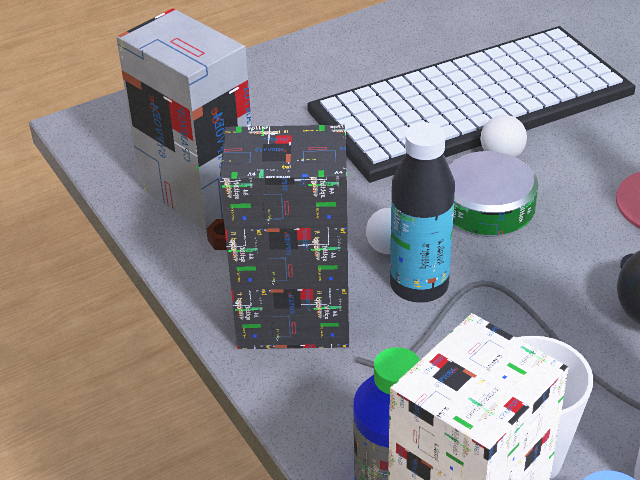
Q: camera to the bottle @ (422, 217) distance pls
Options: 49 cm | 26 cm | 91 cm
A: 91 cm
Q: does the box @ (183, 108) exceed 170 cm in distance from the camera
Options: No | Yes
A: No
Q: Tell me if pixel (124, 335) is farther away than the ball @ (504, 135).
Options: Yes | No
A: Yes
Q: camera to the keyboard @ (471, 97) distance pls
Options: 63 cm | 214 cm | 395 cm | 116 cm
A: 116 cm
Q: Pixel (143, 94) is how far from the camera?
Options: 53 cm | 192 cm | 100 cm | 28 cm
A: 100 cm
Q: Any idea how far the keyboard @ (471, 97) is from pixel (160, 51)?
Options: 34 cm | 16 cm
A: 34 cm
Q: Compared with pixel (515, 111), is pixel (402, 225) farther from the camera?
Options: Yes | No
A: No
